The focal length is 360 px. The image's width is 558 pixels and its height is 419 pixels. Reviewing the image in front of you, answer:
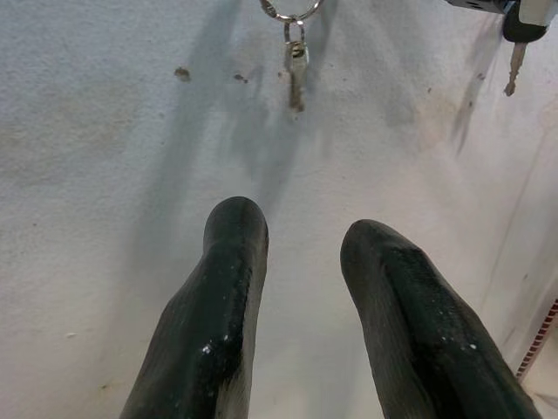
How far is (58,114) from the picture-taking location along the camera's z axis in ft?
0.59

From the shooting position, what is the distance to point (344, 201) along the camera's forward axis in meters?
0.32

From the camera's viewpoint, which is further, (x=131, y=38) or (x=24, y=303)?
(x=24, y=303)

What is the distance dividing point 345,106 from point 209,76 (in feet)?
0.37

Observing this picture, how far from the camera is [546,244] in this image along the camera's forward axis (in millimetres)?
672

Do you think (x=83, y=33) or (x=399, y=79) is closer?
(x=83, y=33)

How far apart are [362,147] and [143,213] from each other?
0.599 feet

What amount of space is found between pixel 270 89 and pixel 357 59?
7.4cm

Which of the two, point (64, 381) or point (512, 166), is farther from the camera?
point (512, 166)

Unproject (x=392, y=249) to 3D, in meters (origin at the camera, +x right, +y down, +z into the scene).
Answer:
(0.023, 0.009, 0.075)

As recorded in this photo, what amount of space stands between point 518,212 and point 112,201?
55.9 cm

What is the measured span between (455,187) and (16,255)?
40.8 cm

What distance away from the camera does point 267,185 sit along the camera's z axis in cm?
27.0

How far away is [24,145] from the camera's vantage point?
0.584 ft

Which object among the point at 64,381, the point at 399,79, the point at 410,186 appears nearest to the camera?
the point at 64,381

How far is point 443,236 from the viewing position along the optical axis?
0.44m

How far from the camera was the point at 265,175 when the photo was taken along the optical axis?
0.870ft

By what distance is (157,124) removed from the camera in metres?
0.21

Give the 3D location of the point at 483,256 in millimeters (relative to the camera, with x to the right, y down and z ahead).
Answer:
(302, 73, 535)

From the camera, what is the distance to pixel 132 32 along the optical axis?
182mm

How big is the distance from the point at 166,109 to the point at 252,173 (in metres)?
0.08

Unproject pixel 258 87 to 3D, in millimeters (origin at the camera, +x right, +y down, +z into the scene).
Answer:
(-15, -77, 232)

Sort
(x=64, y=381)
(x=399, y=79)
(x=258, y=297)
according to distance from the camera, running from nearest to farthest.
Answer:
1. (x=258, y=297)
2. (x=64, y=381)
3. (x=399, y=79)
